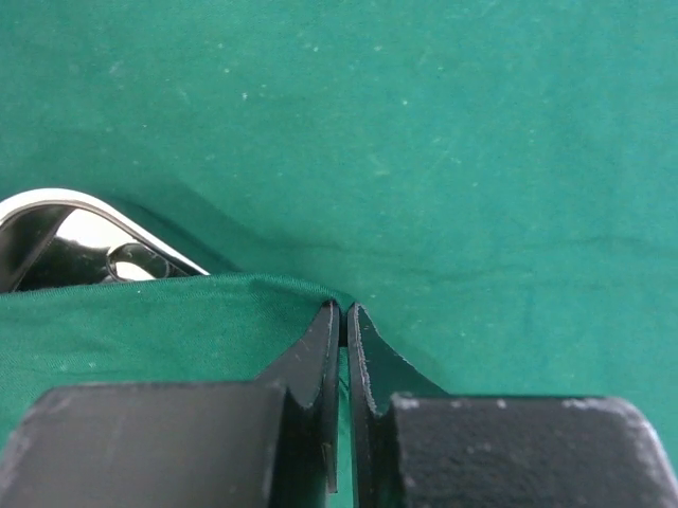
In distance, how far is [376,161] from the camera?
202 millimetres

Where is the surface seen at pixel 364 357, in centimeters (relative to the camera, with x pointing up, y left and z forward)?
(-2.1, -0.4, 9.2)

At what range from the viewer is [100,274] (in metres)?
0.191

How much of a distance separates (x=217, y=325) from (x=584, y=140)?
204 millimetres

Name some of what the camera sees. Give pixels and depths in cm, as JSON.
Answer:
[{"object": "pack", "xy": [424, 138], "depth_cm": 20.3}, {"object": "tray", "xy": [64, 228], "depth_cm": 18.1}]

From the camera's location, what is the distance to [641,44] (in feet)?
0.683

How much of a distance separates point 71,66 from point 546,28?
21.4 centimetres

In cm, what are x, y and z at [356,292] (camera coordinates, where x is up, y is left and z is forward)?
(-1.7, -0.5, 21.8)

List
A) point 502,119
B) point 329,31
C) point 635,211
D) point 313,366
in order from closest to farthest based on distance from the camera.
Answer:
point 313,366 → point 329,31 → point 502,119 → point 635,211

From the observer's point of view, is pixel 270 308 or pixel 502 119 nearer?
pixel 270 308

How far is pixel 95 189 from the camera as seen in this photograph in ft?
0.606

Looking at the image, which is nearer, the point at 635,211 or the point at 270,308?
the point at 270,308

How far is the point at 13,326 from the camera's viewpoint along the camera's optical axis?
0.152 metres

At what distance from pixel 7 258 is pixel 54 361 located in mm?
50

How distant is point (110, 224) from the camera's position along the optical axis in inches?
7.23

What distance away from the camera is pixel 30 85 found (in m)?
0.170

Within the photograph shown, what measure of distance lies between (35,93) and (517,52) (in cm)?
21.6

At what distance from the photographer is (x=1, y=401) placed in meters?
0.165
